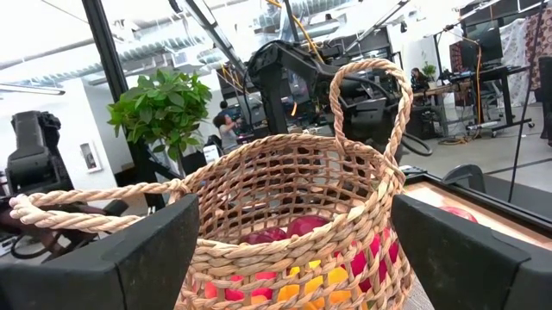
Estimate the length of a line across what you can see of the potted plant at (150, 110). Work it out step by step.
Real size ≈ 19.1 cm
Edges: (114, 103), (203, 120)
Size in the image = √((203 − 114)² + (120 − 103)²) = 91 px
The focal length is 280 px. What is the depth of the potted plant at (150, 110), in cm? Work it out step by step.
Distance from the camera = focal length × real size / size in the image = 280 × 19.1 / 91 = 58.8 cm
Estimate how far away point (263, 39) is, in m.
4.977
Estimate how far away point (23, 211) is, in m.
0.177
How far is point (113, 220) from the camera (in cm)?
18.2
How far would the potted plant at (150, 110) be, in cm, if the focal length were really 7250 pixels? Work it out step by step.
Distance from the camera = focal length × real size / size in the image = 7250 × 19.1 / 91 = 1521.7 cm
